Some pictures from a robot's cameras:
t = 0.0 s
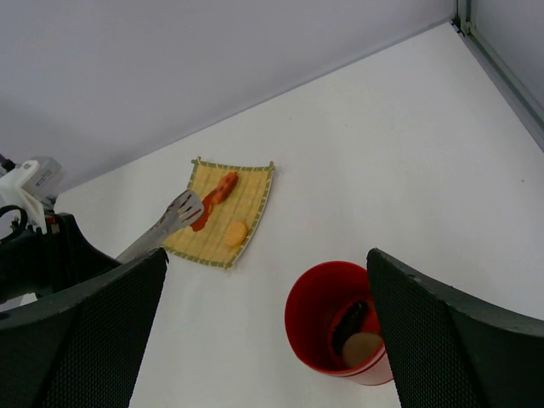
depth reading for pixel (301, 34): 67.0 centimetres
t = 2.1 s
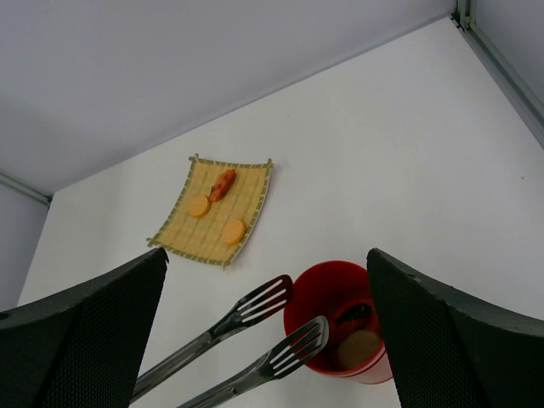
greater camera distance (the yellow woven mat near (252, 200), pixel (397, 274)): the yellow woven mat near (252, 200)
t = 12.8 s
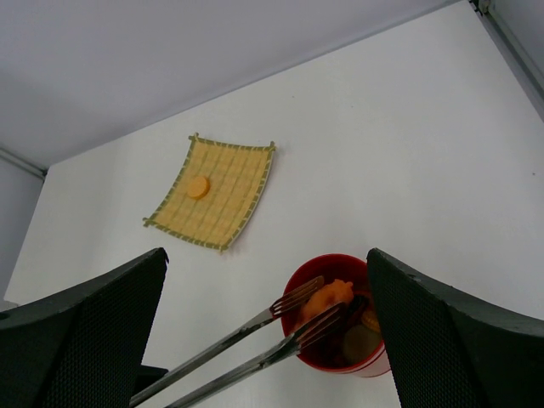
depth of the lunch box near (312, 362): 30.0 centimetres
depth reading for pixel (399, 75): 58.5 centimetres
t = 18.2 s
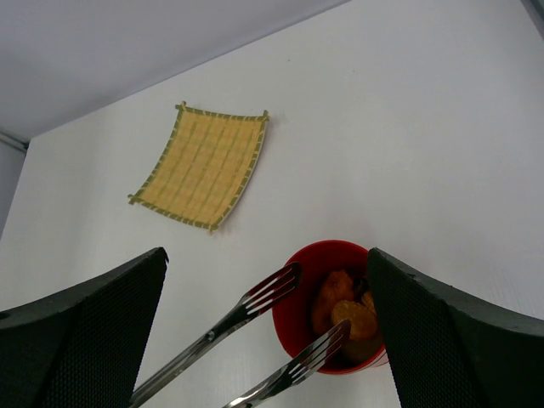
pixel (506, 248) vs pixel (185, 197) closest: pixel (506, 248)
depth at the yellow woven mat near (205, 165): 58.8 centimetres
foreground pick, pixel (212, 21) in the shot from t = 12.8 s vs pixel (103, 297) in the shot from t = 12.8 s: pixel (103, 297) in the shot from t = 12.8 s
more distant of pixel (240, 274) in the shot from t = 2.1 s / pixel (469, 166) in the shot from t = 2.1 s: pixel (240, 274) in the shot from t = 2.1 s
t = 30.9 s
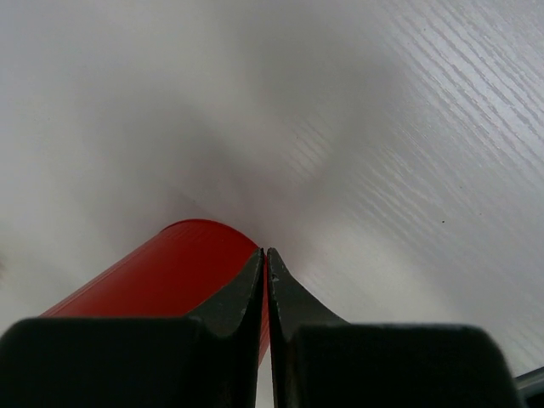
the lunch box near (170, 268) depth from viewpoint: 15.0 centimetres
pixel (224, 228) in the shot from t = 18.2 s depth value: 52.5 centimetres
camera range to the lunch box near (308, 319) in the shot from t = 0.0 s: 38.2 centimetres
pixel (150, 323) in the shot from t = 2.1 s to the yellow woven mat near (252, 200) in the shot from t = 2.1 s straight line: 49.2 centimetres
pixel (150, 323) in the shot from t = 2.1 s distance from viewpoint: 13.0 centimetres
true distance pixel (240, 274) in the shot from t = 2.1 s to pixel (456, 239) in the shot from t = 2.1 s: 33.0 centimetres
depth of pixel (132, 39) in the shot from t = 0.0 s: 64.8 centimetres
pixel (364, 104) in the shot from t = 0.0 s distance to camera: 63.1 centimetres
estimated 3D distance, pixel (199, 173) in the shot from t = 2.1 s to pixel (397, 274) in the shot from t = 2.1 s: 64.0 centimetres
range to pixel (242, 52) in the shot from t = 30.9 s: 17.0 centimetres
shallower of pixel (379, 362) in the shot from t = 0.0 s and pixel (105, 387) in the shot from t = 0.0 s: pixel (105, 387) in the shot from t = 0.0 s
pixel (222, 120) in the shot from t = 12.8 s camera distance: 72.9 centimetres
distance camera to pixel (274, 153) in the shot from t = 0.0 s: 67.2 centimetres
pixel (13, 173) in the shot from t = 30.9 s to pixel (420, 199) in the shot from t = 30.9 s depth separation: 8.7 centimetres
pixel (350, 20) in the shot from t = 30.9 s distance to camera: 15.0 centimetres
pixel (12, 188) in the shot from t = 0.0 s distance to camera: 30.3 centimetres
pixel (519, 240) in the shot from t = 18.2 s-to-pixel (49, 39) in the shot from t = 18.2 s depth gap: 30.1 centimetres
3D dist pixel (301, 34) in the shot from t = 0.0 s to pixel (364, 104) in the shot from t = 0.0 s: 19.8 centimetres
